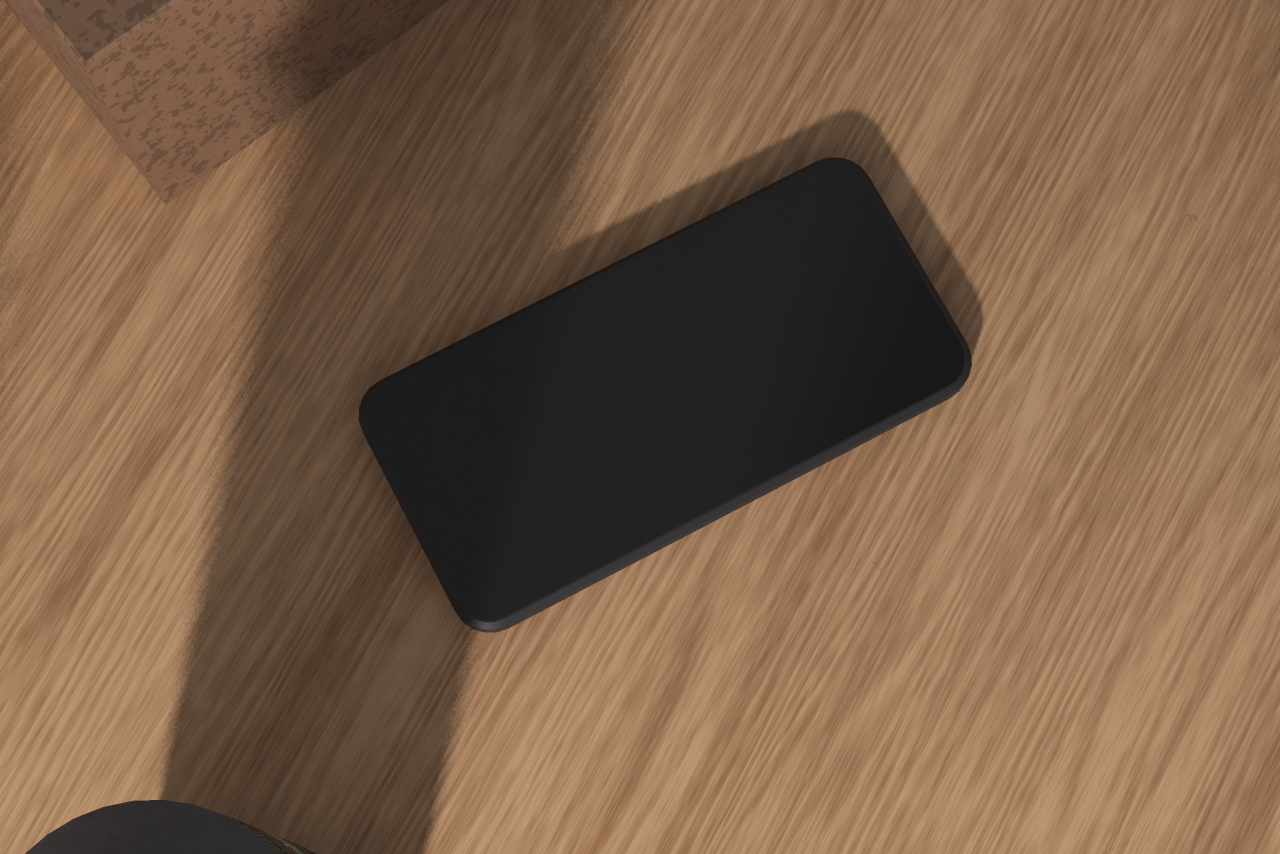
The spot at (914, 378) — depth?

Somewhere near 21.4 inches.

the depth at the spot at (537, 130)?

Roughly 22.3 inches.

Distance of the spot at (134, 74) from the lens?

Maybe 19.4 inches.

Estimate, in the real 3D scene, the distance from the phone at pixel (662, 393) to the spot at (537, 130).

Around 3.1 inches.

